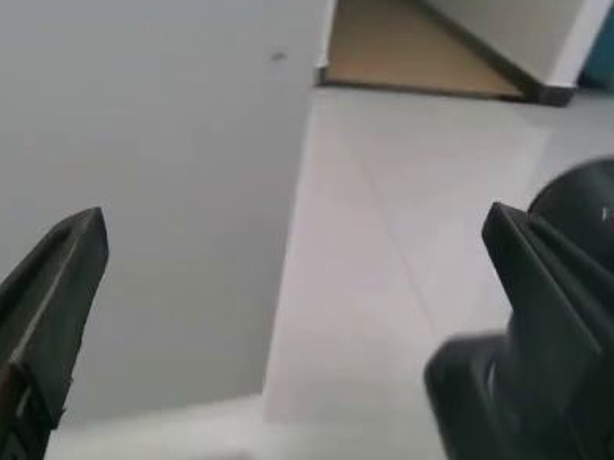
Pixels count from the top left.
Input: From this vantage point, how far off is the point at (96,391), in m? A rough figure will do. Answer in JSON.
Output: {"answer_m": 0.6}
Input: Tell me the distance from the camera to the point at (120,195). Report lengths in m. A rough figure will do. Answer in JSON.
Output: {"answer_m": 0.4}
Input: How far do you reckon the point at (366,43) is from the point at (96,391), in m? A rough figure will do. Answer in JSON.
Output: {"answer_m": 1.6}
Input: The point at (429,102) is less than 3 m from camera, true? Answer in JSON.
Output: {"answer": true}
